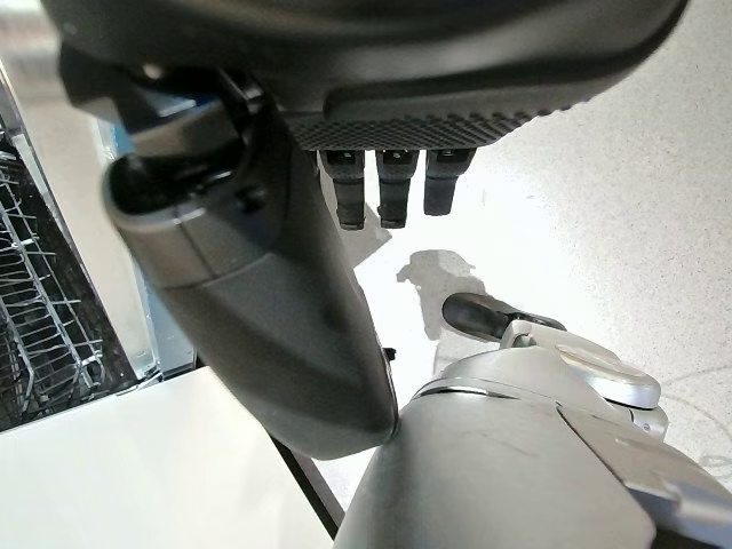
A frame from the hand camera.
Input: How much larger is the depth of the point at (703,245) than that of the point at (412,34), in mm? A rough figure will do. Number only.
Output: 503
Input: I'm trying to tell which is farther from the camera, the point at (47,460) or the point at (394,486).
Output: point at (47,460)
Input: What distance separates the point at (630,86) from the camera, in mm? A rough figure will do. Number only.
Output: 581
Input: Where along the depth axis is the point at (602,126), counting from the camera, in mm? A rough figure will do. Number only.
Output: 592
